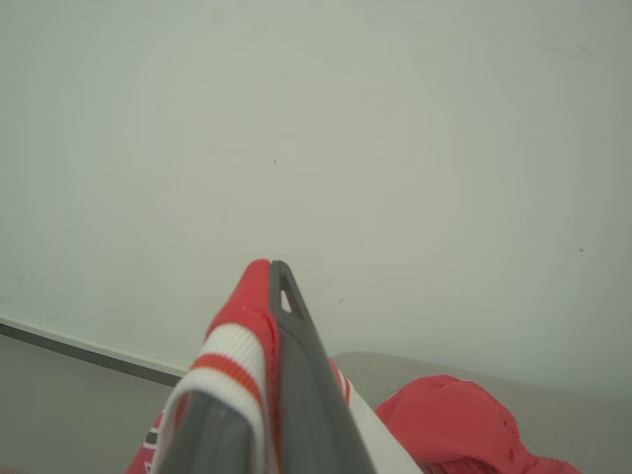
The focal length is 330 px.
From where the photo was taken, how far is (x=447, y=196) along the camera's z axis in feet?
1.921

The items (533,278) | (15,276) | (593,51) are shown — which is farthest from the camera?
(15,276)

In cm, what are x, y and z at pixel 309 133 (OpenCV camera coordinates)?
(-1.3, -18.2, 58.0)

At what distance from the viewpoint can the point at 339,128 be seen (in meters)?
0.574

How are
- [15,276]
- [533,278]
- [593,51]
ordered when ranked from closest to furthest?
[593,51], [533,278], [15,276]

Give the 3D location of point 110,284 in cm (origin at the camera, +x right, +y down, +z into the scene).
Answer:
(-48.3, 10.9, 69.3)

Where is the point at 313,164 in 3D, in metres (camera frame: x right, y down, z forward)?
(-0.007, -0.130, 0.593)

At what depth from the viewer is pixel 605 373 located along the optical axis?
63.6 cm

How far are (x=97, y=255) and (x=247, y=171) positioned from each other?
41.3cm

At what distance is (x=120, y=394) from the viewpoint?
0.694 meters

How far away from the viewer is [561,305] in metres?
0.613

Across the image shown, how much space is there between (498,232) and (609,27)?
1.079 feet

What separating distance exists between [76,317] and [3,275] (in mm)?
228

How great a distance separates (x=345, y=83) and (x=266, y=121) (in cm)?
14.7

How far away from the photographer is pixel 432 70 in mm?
538

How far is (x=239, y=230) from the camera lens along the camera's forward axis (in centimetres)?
63.7

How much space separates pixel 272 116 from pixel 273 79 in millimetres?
59

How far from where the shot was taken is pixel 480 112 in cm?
54.7

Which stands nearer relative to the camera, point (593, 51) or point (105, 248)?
point (593, 51)

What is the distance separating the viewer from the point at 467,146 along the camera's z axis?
562mm

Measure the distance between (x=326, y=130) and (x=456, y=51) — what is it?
0.745 feet

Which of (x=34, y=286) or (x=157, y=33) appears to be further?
(x=34, y=286)

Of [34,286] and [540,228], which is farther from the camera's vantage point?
[34,286]
